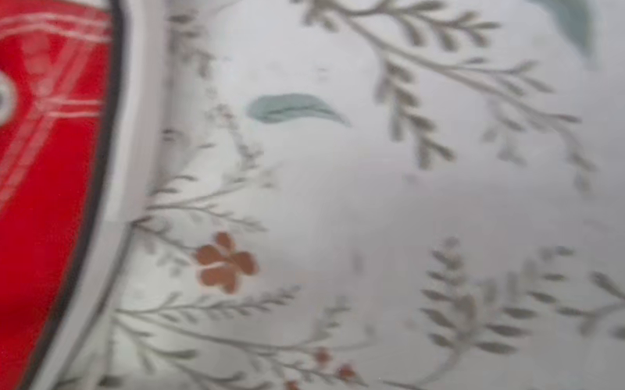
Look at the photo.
Guess how far the spot at (536,1) is from the lens.
1. 0.10 m 2. 0.07 m 3. 0.05 m 4. 0.14 m
=> 4.
Guess how far the spot at (223,319) is from the lens.
1. 0.19 m 2. 0.13 m 3. 0.29 m
=> 2.
Guess how far the spot at (327,30) is from the lens.
1. 0.06 m 2. 0.13 m
=> 2.
Guess how far the spot at (237,349) is from the lens.
1. 0.13 m 2. 0.05 m 3. 0.03 m 4. 0.08 m
=> 1.
Guess how far the spot at (544,197) is from the lens.
1. 0.06 m 2. 0.03 m 3. 0.13 m 4. 0.01 m
=> 3.
Guess how far the spot at (451,108) is from the lens.
1. 0.13 m 2. 0.09 m
=> 1.
How far into the scene is the spot at (582,348), counting from the camera?
1. 0.52 m 2. 0.13 m 3. 0.26 m
=> 2.
